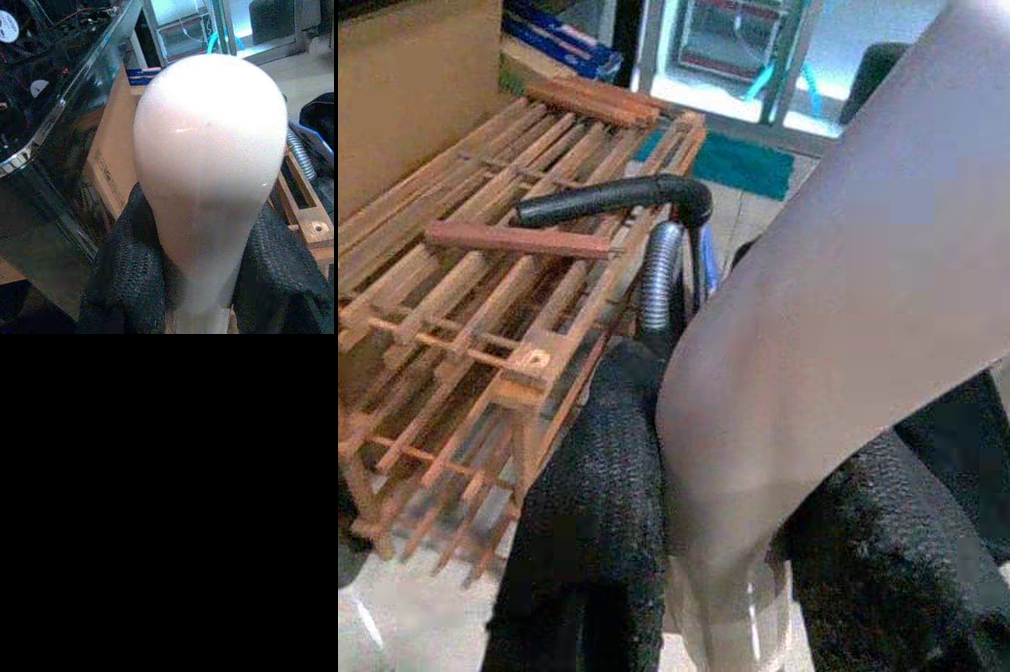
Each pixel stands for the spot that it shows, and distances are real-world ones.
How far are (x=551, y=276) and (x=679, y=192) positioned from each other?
0.656ft

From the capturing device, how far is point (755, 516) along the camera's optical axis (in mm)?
67

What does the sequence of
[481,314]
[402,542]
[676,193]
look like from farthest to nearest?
1. [402,542]
2. [676,193]
3. [481,314]

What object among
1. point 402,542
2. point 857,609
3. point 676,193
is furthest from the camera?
point 402,542

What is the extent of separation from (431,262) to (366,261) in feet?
0.177

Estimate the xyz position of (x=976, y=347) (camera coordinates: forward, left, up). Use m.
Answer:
(0.055, -0.029, -0.001)

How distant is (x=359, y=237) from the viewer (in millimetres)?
511

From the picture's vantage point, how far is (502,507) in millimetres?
822

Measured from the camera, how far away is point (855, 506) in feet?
0.199

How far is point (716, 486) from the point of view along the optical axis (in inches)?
2.60

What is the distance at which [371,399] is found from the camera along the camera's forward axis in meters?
0.586

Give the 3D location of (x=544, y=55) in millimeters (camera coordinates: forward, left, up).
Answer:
(879, 203, 440)

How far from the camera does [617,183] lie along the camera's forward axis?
58.6cm

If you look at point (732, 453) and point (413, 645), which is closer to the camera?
point (732, 453)

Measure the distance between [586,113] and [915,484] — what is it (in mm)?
786

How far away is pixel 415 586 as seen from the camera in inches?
29.26

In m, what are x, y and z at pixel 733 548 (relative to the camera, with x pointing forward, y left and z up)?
(0.071, -0.007, -0.027)

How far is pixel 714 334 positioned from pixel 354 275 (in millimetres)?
505

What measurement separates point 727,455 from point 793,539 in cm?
1.6

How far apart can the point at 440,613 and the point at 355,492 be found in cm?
21.2

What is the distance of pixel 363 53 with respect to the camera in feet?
1.663

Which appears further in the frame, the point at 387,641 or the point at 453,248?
the point at 387,641

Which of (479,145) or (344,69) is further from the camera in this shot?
(479,145)
